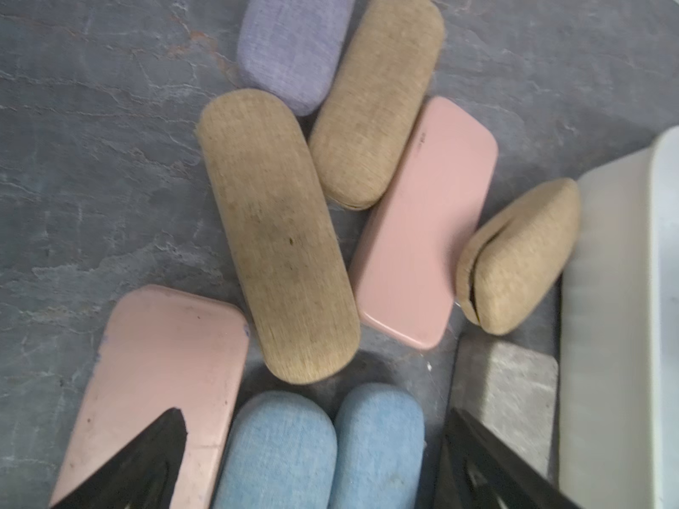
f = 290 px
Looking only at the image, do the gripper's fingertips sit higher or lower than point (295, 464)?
Higher.
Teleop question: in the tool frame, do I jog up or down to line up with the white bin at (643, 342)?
down
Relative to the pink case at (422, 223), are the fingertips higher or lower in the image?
Lower.
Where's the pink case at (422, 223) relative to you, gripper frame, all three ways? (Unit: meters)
right: 0.071, up: 0.021, forward: 0.117
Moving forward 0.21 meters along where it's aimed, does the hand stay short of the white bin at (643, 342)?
No.
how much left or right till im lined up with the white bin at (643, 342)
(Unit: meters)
right: 0.220
